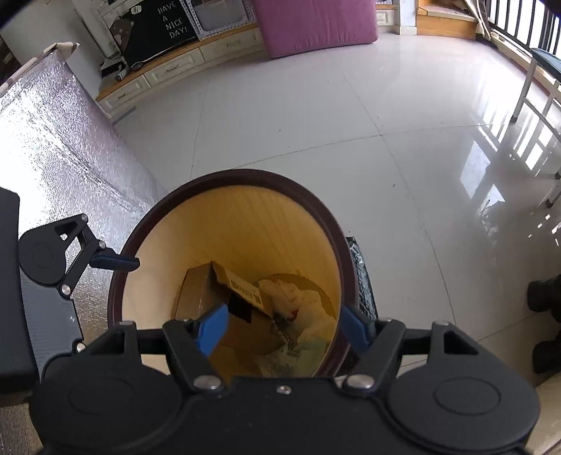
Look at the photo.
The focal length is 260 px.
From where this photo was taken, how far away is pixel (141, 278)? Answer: Estimated at 0.272 m.
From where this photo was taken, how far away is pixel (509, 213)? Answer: Estimated at 0.660 m.
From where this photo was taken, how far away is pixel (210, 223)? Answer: Estimated at 0.281 m.
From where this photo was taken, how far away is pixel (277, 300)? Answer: Estimated at 0.411 m.
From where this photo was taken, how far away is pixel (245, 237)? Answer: Estimated at 0.313 m.
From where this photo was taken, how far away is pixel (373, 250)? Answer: Estimated at 0.729 m.
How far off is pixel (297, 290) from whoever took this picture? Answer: Maybe 0.425 m.
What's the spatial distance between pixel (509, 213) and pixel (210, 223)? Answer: Close to 0.946 m.
